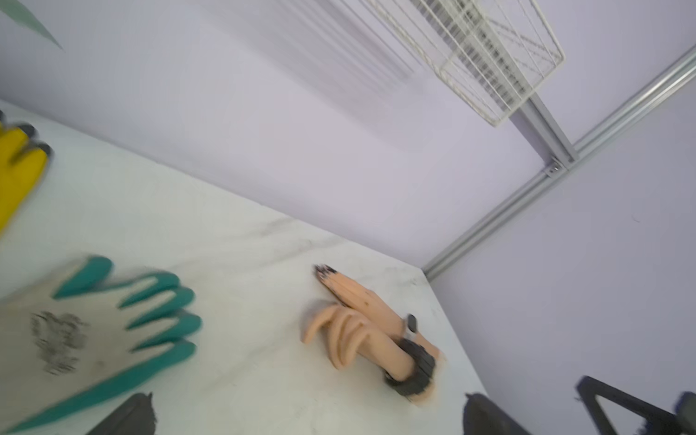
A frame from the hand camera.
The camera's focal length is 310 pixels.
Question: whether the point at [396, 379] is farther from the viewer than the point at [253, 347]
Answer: yes

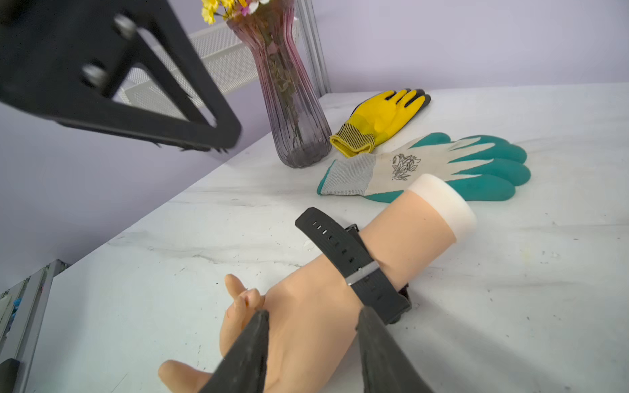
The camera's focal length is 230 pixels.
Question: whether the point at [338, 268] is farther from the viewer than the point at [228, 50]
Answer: no

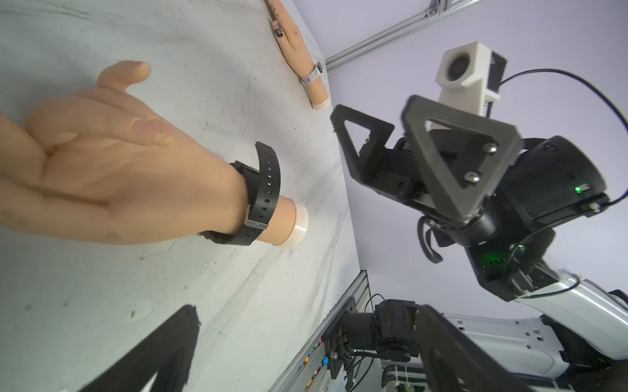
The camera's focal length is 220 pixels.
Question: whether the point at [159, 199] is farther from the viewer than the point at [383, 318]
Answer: no

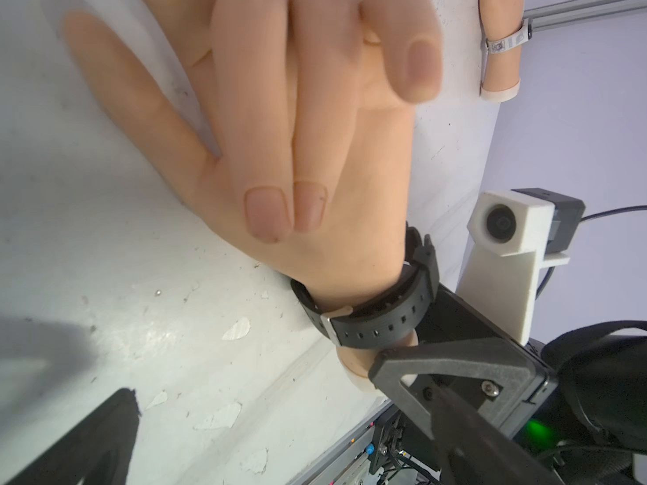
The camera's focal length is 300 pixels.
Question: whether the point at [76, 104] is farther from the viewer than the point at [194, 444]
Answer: no

